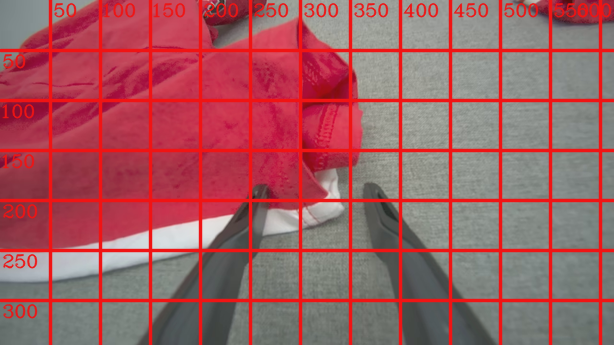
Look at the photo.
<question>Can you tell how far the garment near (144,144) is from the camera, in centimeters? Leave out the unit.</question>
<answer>9.9</answer>
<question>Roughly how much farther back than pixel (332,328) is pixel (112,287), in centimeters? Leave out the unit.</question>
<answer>2.4</answer>
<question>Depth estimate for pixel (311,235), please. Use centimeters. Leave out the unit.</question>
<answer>10.1</answer>
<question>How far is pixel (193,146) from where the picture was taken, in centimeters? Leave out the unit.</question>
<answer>10.0</answer>
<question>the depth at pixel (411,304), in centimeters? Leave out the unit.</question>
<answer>6.3</answer>
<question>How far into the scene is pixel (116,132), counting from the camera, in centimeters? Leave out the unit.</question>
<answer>9.7</answer>
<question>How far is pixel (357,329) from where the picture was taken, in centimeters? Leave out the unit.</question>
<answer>8.3</answer>
